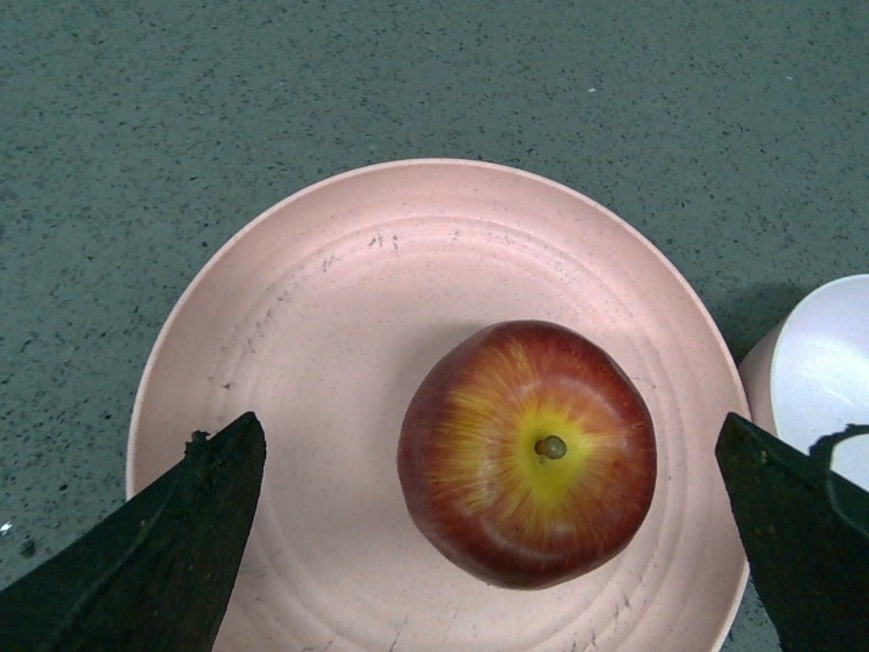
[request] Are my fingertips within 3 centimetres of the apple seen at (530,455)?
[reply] No
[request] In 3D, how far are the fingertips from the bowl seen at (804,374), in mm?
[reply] 214
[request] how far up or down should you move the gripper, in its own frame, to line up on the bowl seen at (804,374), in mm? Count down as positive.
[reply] 71
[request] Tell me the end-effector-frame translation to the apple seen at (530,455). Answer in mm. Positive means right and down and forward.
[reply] 16, 34, 30
